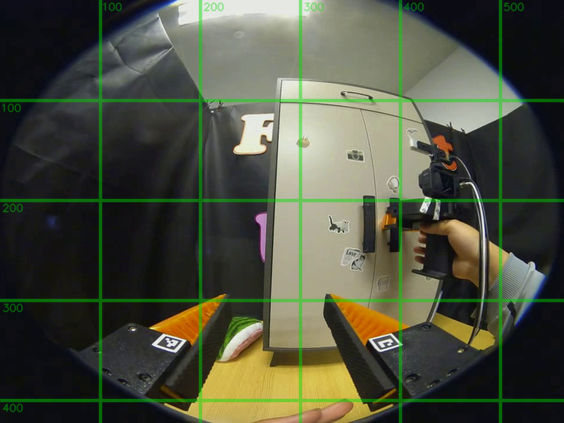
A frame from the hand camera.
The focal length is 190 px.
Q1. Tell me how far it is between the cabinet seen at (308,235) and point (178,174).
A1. 65.9cm

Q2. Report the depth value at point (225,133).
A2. 99.3cm

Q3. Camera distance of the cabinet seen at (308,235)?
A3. 43.6cm

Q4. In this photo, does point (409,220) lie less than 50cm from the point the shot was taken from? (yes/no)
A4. yes

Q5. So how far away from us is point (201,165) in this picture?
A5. 95.1cm

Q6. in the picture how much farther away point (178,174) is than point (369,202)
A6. 33.7cm

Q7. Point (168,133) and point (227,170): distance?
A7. 40.7cm

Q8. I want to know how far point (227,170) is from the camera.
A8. 95.9cm

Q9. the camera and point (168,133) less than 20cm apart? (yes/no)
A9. no

